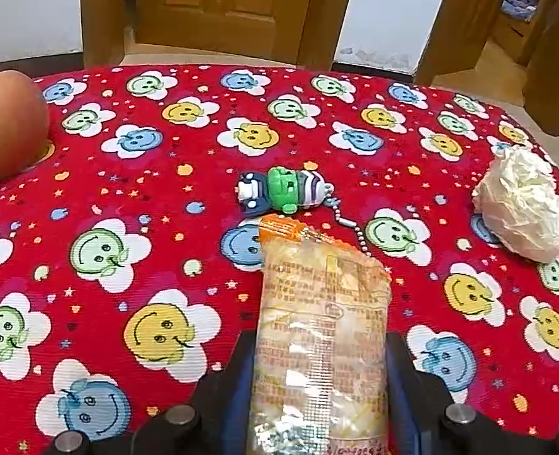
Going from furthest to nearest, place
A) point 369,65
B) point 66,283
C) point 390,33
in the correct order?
1. point 369,65
2. point 390,33
3. point 66,283

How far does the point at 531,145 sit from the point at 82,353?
38.4 centimetres

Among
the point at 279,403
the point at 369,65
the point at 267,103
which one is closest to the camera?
the point at 279,403

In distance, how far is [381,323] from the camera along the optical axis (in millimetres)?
113

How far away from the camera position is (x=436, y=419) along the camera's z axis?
0.07 metres

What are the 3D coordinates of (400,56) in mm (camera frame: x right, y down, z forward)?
(466, -690, 1387)

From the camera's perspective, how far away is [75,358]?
0.13 meters

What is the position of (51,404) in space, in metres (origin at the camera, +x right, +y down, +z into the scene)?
(-0.087, 0.064, 0.115)

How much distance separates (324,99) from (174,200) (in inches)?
6.04

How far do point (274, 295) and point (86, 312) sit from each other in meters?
0.09

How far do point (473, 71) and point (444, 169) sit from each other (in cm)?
227.1

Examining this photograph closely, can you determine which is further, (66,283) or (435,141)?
(435,141)

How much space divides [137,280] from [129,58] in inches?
64.88

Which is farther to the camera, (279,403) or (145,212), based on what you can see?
(145,212)

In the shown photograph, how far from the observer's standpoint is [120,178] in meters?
0.20

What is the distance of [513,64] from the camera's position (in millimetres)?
2449

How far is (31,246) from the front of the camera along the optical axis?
0.530ft

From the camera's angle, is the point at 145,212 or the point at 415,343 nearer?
the point at 415,343

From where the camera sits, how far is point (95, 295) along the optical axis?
151 millimetres

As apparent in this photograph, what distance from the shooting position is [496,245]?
0.20 meters

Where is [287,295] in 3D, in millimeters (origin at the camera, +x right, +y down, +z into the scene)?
(2, 20, 114)

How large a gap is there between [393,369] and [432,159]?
0.20 metres

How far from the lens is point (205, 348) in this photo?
14.2 centimetres
